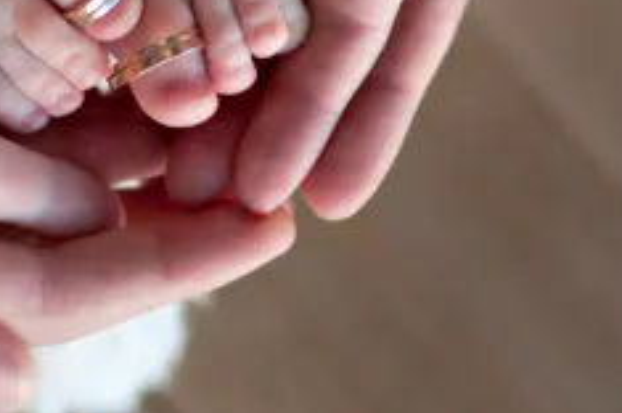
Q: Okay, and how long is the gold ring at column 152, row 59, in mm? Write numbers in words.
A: twenty millimetres
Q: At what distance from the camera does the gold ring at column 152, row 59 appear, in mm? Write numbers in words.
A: four hundred twenty-nine millimetres
